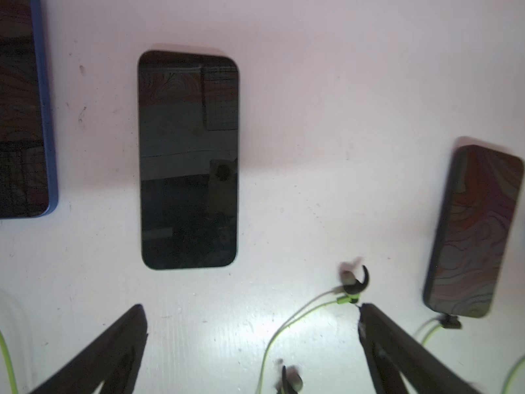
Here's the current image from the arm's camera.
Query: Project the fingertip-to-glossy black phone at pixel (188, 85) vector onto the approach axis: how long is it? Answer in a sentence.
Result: In the gripper's forward direction, the gap from the tips to the glossy black phone at pixel (188, 85) measures 11.2 centimetres.
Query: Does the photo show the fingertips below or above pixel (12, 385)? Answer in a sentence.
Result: The fingertips appear above pixel (12, 385) in the photo.
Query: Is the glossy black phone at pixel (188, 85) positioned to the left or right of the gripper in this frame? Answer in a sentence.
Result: Horizontally, the glossy black phone at pixel (188, 85) is offset from the gripper to the left.
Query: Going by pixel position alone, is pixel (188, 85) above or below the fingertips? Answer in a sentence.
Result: In the image, pixel (188, 85) is above the fingertips.
